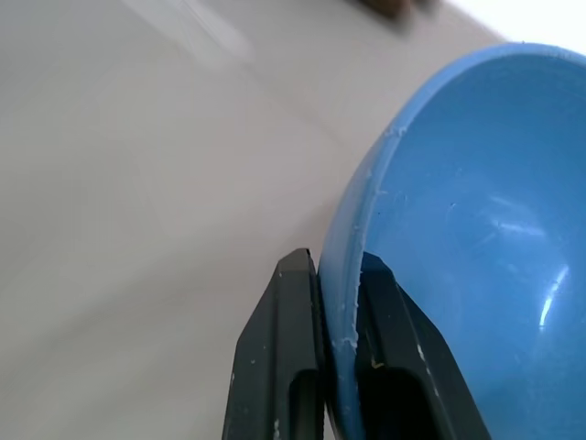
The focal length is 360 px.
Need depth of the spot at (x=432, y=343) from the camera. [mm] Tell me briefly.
Looks like 61 mm.
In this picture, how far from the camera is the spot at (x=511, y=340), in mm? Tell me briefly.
Depth: 141 mm.
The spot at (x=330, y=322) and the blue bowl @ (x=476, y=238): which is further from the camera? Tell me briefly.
The blue bowl @ (x=476, y=238) sits farther back.
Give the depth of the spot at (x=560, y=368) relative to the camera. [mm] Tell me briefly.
Its depth is about 141 mm.
